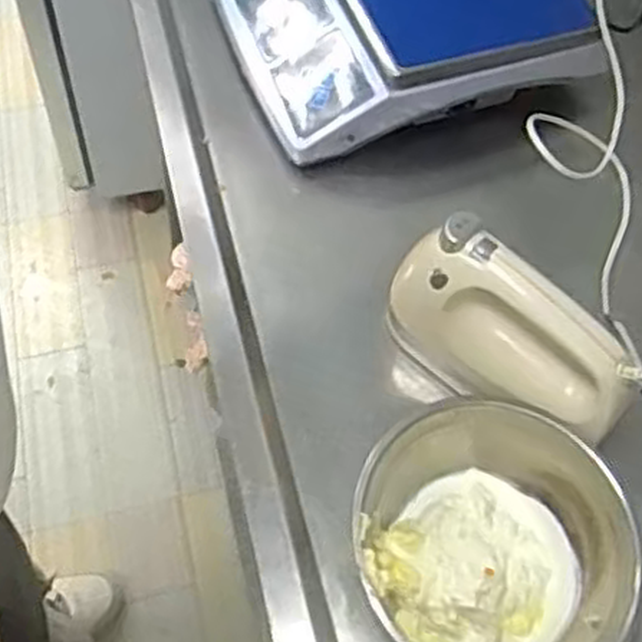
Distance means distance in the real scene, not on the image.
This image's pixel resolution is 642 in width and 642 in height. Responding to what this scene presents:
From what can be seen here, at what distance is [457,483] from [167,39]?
53.1 cm

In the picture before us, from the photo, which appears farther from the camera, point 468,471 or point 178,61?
point 178,61

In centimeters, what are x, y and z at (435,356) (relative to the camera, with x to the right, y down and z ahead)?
(9.1, 2.5, 72.3)

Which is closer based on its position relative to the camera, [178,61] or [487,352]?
[487,352]

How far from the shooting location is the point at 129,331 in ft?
5.14

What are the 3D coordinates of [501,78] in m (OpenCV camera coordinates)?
(0.170, -0.229, 0.808)

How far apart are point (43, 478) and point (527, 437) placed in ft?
3.16

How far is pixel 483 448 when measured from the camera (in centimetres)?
69.7

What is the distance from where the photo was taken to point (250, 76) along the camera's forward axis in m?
0.85

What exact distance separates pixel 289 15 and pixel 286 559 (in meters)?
0.51

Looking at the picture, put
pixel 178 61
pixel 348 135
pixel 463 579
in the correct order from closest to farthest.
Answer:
pixel 463 579 < pixel 348 135 < pixel 178 61

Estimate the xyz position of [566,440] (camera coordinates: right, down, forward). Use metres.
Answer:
(0.175, 0.081, 0.667)

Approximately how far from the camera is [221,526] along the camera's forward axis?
1.42m

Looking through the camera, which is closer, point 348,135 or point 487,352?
point 487,352

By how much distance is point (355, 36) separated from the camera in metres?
0.81

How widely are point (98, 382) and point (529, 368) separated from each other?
3.246ft

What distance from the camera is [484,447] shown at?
697 mm

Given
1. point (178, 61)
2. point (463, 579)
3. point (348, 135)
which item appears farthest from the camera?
point (178, 61)

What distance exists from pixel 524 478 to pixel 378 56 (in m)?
0.38

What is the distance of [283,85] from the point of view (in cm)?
82.9

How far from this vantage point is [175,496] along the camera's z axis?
1.44 metres

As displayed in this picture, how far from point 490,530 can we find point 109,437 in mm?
942

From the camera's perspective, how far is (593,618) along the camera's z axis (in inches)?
25.14
